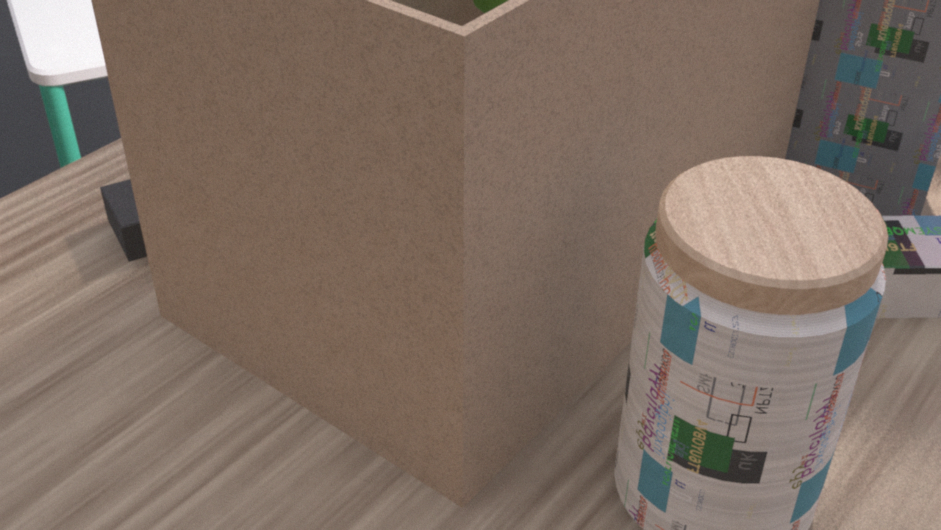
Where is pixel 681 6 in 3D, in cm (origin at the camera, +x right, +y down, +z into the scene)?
(8.6, -10.5, 44.4)

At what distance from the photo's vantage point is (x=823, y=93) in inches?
23.94

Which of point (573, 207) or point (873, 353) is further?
point (873, 353)

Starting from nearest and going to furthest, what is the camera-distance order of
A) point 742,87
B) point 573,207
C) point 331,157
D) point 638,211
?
point 331,157
point 573,207
point 638,211
point 742,87

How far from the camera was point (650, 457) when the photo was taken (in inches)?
16.81

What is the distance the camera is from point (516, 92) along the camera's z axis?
0.368m

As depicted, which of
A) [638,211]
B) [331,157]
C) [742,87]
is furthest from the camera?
[742,87]

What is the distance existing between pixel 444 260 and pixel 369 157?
4.5 cm

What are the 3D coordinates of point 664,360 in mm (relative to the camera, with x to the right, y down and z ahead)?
(71, 35, 396)

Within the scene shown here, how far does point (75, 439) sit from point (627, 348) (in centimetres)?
26.6

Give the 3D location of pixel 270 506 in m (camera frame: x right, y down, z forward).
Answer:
(-0.086, 0.103, 0.467)

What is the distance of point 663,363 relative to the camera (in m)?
0.398

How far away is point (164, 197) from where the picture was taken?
0.500m

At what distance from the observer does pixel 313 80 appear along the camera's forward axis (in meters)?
0.389

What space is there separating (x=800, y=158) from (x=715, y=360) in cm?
29.6

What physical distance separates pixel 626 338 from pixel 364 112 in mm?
221

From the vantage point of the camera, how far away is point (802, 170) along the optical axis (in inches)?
16.03

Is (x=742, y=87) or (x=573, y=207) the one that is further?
(x=742, y=87)

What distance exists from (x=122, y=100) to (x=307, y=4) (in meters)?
0.149

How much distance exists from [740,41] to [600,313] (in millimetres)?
143

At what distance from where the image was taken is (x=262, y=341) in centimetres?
50.8

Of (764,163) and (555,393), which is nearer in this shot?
(764,163)

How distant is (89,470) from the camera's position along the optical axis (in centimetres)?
48.2
